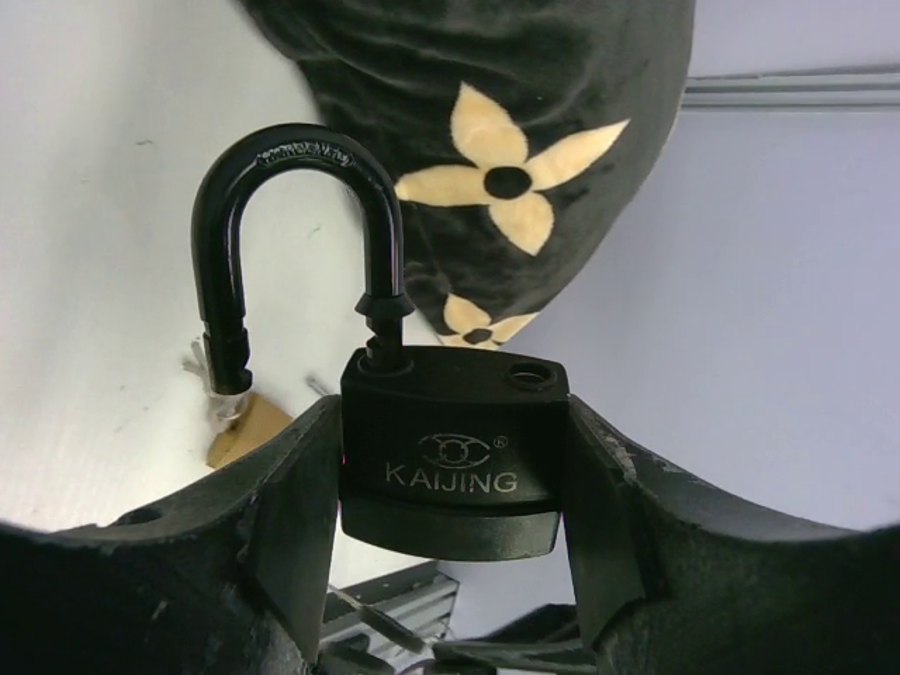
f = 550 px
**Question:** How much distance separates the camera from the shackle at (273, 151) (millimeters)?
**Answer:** 98 millimeters

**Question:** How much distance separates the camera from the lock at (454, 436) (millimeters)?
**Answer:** 123 millimeters

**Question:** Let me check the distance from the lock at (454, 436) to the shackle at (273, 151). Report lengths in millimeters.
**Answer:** 69 millimeters

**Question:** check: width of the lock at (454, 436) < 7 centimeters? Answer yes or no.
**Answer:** yes

